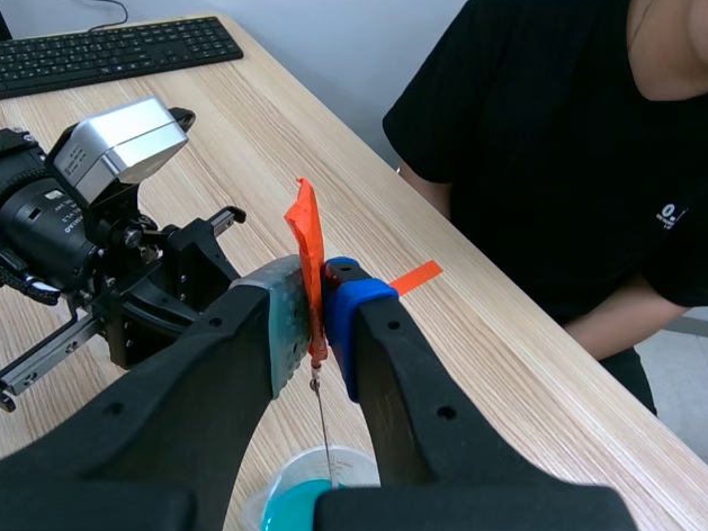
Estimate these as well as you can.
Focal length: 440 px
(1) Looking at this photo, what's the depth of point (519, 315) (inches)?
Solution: Its depth is about 19.4 inches.
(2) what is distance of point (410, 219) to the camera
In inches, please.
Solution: About 22.1 inches from the camera.
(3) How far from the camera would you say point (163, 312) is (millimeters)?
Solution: The depth is 209 millimeters.
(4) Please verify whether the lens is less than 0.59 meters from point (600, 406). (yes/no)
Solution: Yes.
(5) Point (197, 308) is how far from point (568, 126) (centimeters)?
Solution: My estimate is 42.7 centimeters.
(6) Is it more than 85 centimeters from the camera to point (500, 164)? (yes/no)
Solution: No.
